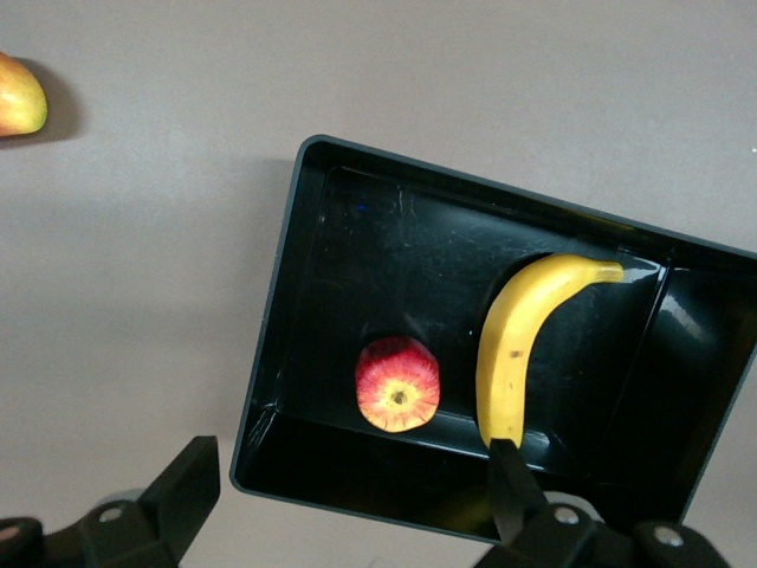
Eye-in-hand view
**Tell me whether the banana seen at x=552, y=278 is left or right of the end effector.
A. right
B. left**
A

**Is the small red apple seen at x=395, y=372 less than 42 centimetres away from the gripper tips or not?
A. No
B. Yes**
B

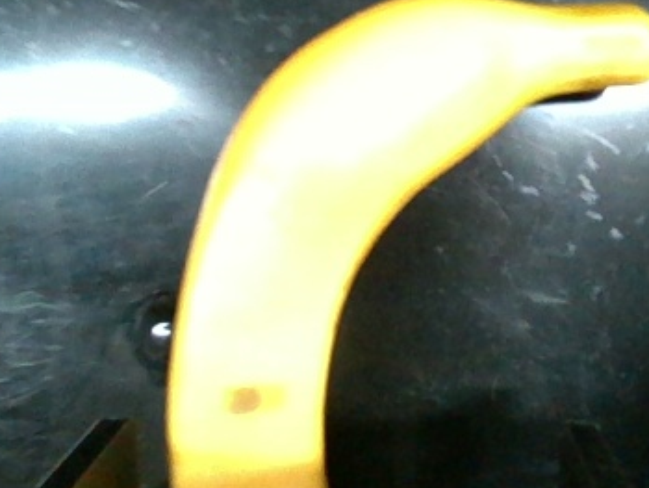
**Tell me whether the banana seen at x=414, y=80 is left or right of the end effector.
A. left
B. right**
B

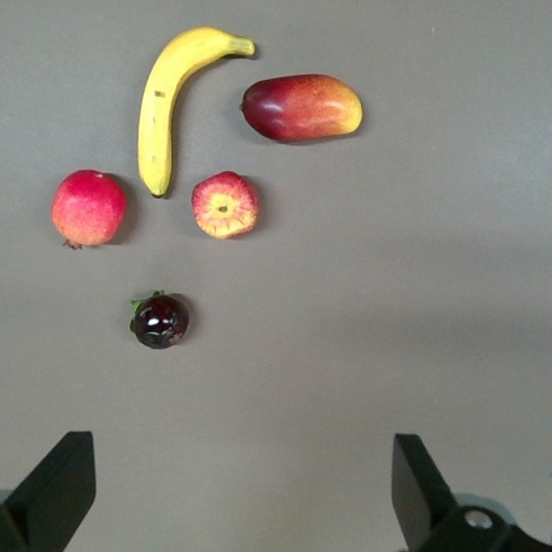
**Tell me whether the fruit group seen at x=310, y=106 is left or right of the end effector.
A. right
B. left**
A

